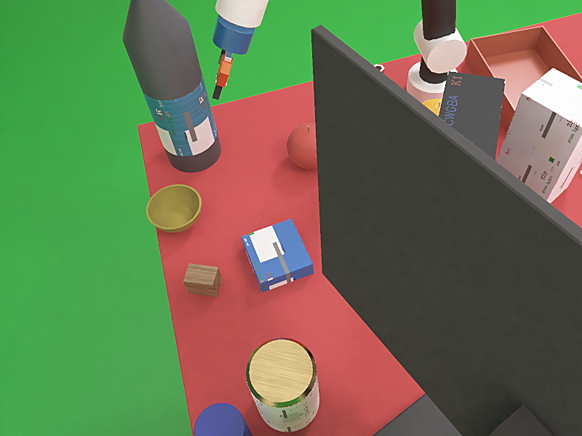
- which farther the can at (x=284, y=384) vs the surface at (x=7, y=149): the surface at (x=7, y=149)
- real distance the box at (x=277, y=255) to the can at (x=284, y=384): 21.9 cm
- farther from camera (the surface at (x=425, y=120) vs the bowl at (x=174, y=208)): the bowl at (x=174, y=208)
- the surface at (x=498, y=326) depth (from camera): 33.8 cm
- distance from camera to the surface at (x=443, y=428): 61.1 cm
